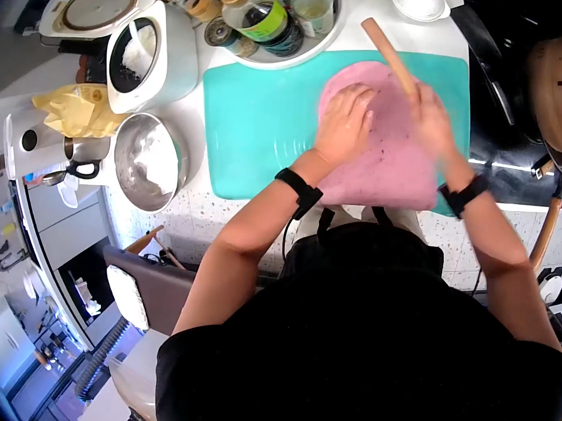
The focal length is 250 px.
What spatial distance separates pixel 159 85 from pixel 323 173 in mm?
370

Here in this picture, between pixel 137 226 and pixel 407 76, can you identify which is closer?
pixel 407 76

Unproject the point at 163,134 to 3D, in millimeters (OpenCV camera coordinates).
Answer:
(-337, -206, 623)

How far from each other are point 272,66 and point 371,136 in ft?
0.859

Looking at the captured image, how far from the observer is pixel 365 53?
1.353ft

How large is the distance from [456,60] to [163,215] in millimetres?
1954

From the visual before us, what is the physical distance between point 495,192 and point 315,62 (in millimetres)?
512

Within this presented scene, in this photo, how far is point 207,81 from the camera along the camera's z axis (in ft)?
1.721

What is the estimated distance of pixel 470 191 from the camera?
0.292 m

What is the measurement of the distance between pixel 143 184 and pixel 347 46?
62.0cm

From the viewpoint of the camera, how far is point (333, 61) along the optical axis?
440mm

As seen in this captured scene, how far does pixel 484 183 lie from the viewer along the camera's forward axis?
0.283 m

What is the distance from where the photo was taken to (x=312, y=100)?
484mm

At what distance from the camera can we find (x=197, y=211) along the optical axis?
1689mm

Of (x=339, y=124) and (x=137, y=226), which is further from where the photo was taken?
(x=137, y=226)

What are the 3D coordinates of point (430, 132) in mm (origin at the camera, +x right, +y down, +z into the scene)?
(224, -119, 316)

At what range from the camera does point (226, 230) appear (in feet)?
1.153

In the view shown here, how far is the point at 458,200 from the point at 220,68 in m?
0.558

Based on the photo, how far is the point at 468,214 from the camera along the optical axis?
29.3 cm

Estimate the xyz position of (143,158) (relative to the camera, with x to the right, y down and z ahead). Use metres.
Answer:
(-0.416, -0.146, 0.656)
